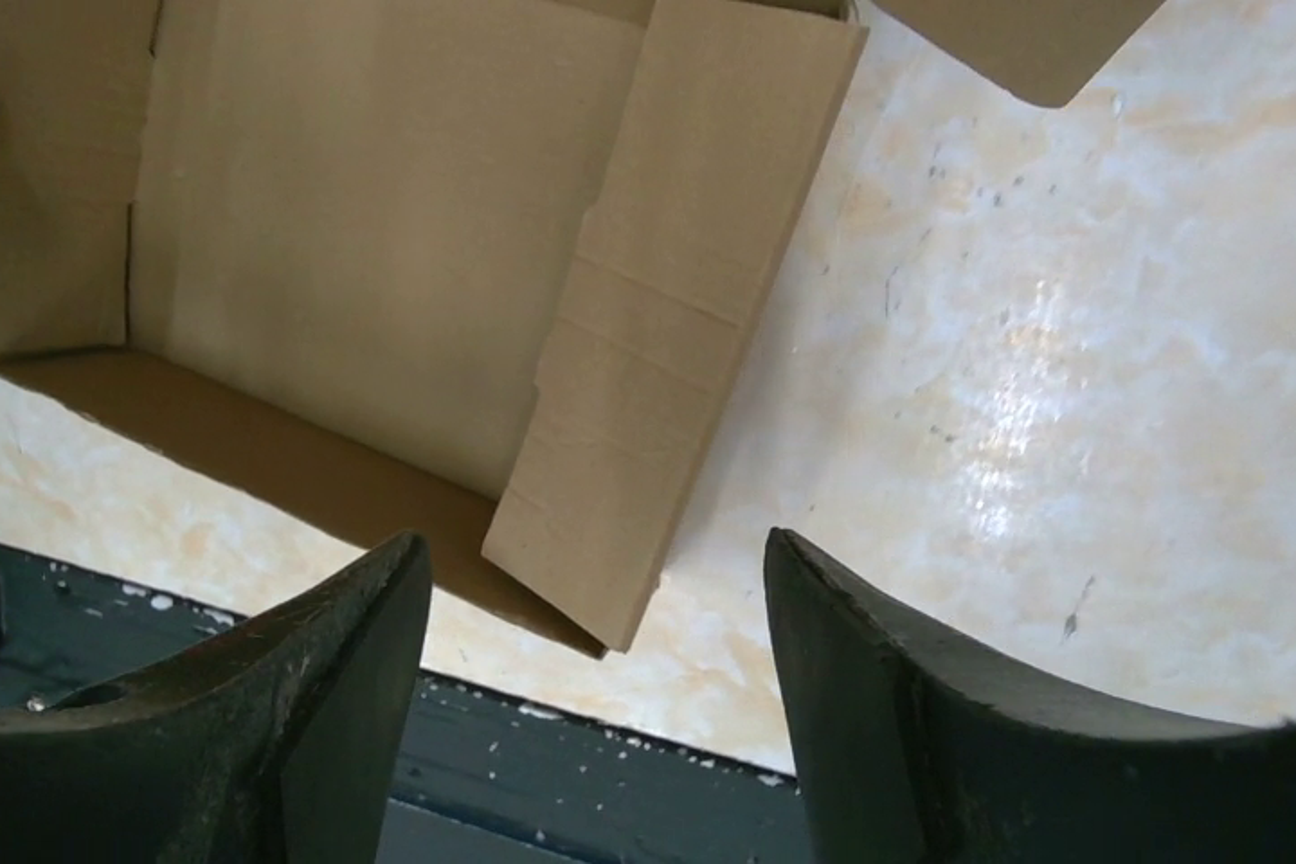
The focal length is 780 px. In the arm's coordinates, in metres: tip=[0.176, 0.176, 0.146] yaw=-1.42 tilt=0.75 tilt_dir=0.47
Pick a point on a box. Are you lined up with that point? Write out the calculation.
Box: at (386, 229)
Where the gripper would land if lowered vertically: (665, 477)
Offset right in the picture: about -0.122 m
Offset up in the picture: about 0.073 m
Picture right, in the arm's axes = (cos(yaw), sin(yaw)) = (cos(-1.42), sin(-1.42)) = (0.150, -0.989)
Picture up, in the arm's axes = (-sin(yaw), cos(yaw)) = (0.989, 0.150)
Move = offset right * picture right + offset up * picture up = -0.122 * (0.150, -0.989) + 0.073 * (0.989, 0.150) = (0.054, 0.132) m
Goal = tip + move = (0.176, 0.176) + (0.054, 0.132) = (0.230, 0.308) m
Distance to move = sqrt(0.054^2 + 0.132^2) = 0.143 m
Lined up (within 0.02 m)? 0.143 >= 0.02, so no
